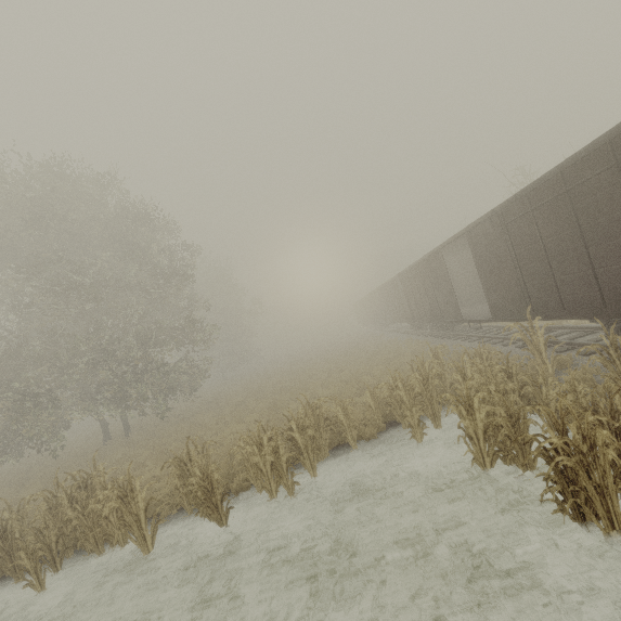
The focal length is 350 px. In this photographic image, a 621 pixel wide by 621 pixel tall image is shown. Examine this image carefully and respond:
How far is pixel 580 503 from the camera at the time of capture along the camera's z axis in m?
4.39

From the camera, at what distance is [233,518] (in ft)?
26.8

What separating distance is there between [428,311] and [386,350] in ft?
15.8

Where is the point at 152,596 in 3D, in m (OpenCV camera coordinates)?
(-2.93, 5.34, 6.42)

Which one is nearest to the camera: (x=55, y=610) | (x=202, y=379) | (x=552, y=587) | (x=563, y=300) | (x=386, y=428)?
(x=552, y=587)

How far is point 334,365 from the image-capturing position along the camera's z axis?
2561 cm

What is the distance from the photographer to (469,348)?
15616 mm

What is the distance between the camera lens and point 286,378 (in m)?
26.6

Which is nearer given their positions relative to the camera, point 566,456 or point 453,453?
point 566,456

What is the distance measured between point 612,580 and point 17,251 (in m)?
25.0

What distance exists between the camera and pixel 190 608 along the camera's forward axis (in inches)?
230

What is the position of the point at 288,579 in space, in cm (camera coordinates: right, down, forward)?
(-36, 457, 579)

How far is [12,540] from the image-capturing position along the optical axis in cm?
823

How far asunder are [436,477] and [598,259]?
5939 millimetres

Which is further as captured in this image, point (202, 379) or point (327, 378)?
point (202, 379)

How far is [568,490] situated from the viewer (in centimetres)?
461

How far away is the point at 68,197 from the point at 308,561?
73.9 feet

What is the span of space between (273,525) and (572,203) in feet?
32.0

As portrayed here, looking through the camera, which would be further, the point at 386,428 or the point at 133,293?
the point at 133,293

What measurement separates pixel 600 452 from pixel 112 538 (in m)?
9.89

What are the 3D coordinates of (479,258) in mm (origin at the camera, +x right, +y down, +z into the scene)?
(6180, -1868, 12517)

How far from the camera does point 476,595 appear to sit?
4426mm

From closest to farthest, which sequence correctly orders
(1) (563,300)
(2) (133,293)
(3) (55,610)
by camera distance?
(3) (55,610), (1) (563,300), (2) (133,293)
